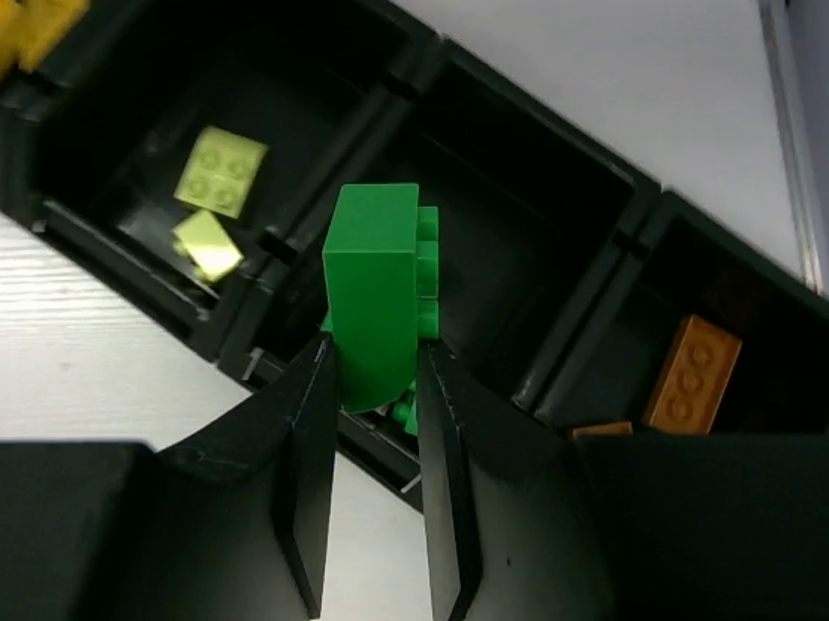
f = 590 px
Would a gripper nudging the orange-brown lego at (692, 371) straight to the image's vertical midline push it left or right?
left
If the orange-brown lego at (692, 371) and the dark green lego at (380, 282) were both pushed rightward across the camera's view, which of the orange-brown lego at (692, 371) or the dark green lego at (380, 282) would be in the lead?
the orange-brown lego
